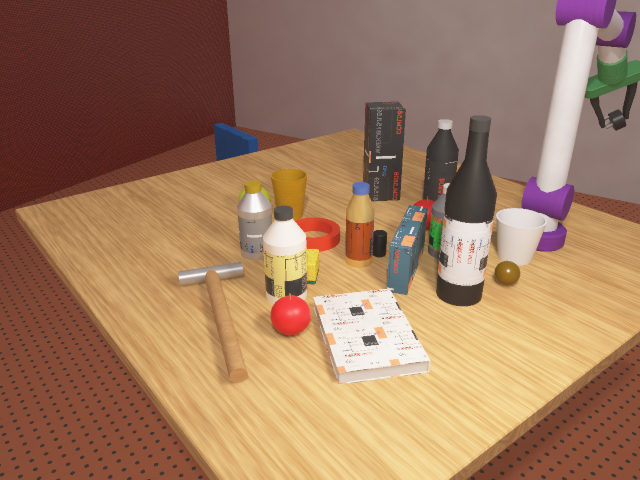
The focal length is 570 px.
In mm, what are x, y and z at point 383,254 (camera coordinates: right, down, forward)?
(120, 27, 1078)

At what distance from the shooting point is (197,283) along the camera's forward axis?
0.992m

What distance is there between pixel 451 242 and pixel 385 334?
0.602ft

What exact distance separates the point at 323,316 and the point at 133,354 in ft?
0.929

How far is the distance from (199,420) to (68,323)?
203.5 centimetres

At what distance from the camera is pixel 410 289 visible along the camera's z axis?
3.214ft

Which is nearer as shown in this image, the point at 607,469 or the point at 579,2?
the point at 579,2

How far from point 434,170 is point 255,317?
1.749ft

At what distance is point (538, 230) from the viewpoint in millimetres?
1009

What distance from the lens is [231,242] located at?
1.138m

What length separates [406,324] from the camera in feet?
2.801

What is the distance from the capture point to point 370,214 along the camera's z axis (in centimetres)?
100.3

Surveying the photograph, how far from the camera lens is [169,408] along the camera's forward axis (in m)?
0.731

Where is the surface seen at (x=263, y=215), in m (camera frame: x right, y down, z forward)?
(-0.102, -0.044, 1.037)

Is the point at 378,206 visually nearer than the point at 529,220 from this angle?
No

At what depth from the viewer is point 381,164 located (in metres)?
1.276

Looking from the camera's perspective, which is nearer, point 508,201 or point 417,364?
point 417,364
